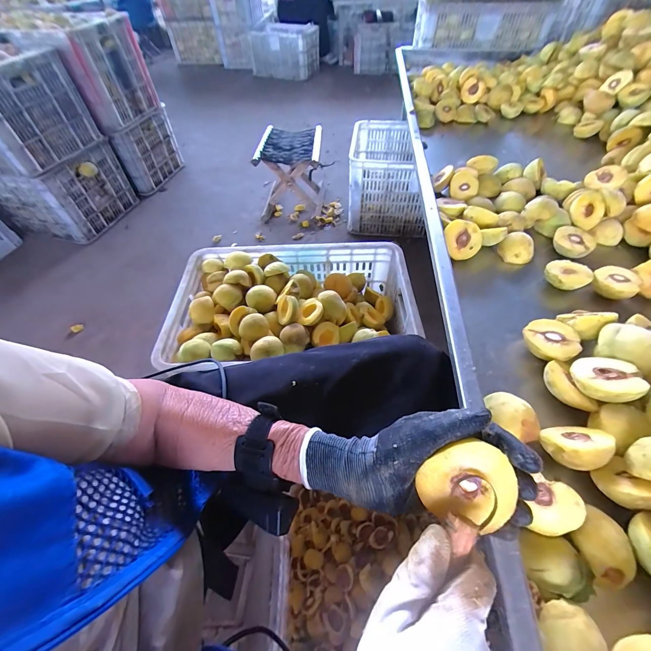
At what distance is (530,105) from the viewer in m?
0.97

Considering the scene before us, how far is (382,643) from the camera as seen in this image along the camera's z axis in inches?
6.93

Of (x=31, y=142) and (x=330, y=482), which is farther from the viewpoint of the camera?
(x=31, y=142)

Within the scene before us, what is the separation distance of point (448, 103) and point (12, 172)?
137.1 centimetres

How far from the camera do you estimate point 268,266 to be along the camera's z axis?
751 mm

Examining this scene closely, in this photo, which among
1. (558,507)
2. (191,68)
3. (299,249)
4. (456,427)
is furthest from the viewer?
(191,68)

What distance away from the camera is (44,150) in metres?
0.97

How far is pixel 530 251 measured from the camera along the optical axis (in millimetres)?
538

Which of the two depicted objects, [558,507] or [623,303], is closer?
[558,507]

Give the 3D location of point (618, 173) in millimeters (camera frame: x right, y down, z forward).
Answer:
(582, -302, 617)

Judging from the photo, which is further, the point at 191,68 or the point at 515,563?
the point at 191,68

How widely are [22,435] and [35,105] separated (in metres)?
1.23

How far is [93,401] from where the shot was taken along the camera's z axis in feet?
0.73

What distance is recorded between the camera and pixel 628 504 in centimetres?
29.4

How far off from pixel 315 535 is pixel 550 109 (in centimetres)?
135.2

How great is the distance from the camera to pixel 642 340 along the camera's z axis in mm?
374

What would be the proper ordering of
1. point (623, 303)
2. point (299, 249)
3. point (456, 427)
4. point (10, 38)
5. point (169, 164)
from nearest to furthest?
point (456, 427) < point (623, 303) < point (299, 249) < point (10, 38) < point (169, 164)

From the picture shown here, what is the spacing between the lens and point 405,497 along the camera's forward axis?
0.773 feet

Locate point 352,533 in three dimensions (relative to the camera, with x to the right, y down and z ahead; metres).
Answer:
(0.048, 0.371, 0.554)

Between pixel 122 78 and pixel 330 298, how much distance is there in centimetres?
114.6

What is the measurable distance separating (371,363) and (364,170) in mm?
897

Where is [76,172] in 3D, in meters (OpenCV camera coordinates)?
(-0.863, -0.530, 1.077)

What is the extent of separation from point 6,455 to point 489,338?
50.4cm
